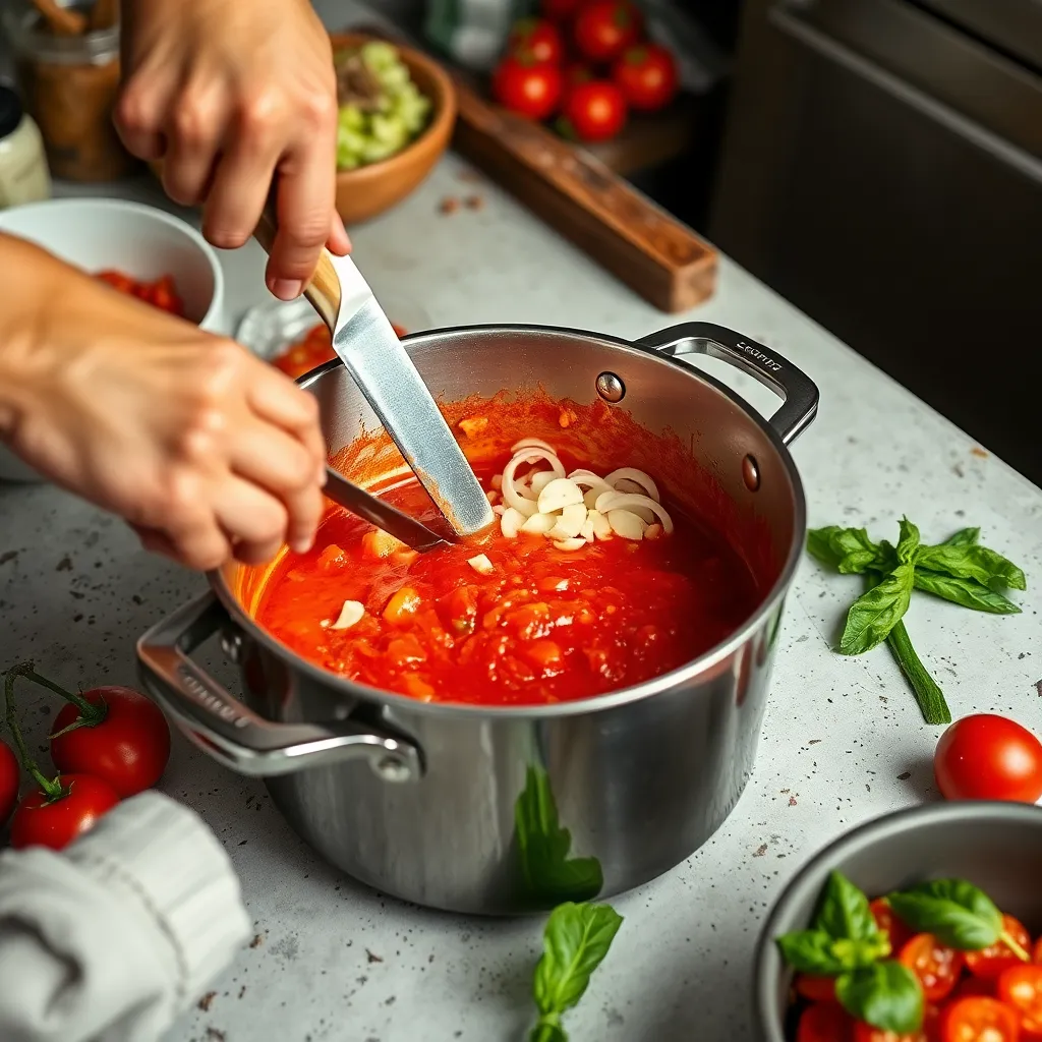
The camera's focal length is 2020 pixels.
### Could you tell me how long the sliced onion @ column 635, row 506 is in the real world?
approximately 0.037 m

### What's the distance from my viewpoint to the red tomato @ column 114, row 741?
approximately 0.889 m

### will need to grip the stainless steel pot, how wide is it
approximately 0.245 m

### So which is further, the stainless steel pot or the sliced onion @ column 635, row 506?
the sliced onion

